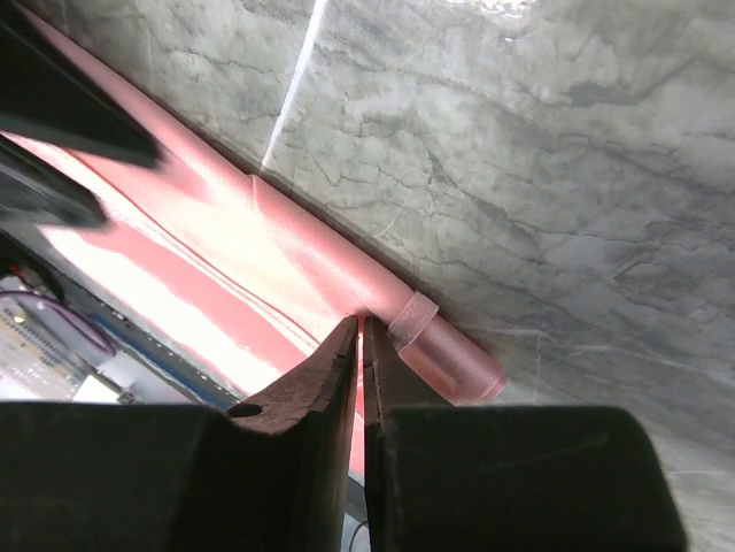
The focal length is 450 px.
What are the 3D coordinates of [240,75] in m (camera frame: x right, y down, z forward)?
(-0.033, -0.048, 0.109)

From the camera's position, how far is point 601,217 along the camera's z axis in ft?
0.271

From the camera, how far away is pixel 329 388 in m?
0.090

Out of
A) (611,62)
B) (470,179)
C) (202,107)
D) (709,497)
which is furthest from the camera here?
(202,107)

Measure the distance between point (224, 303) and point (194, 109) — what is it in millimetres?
98

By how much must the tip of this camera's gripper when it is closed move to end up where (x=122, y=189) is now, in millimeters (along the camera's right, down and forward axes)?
(-98, -53, 32)

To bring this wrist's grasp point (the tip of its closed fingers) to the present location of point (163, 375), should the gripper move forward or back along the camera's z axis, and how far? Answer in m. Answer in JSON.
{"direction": "forward", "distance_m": 0.303}

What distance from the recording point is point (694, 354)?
92 mm

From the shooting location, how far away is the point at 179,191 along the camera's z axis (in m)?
0.158

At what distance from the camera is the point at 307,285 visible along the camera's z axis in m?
0.153

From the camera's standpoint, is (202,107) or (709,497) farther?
(202,107)

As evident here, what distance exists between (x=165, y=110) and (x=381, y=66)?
0.083 m

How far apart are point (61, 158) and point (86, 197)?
0.238 ft

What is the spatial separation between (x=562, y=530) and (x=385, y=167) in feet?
0.281

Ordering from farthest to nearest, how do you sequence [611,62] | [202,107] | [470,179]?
[202,107] → [470,179] → [611,62]

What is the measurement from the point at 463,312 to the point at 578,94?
6.7 cm

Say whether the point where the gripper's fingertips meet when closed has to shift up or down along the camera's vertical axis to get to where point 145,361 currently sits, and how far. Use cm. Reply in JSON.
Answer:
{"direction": "down", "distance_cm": 7.4}

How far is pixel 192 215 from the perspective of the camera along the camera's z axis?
0.165 metres

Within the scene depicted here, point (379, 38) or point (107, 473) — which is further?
point (379, 38)

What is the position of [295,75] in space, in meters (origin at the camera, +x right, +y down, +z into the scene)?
(-0.018, -0.044, 0.099)

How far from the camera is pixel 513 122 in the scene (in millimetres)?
79

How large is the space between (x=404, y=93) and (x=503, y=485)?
0.076 m

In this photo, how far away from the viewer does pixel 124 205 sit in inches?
7.39

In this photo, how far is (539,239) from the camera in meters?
0.094

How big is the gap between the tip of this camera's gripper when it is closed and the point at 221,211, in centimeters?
6.1

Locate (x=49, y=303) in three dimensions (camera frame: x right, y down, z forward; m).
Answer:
(-0.356, 0.032, 0.486)

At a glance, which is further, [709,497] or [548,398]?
[548,398]
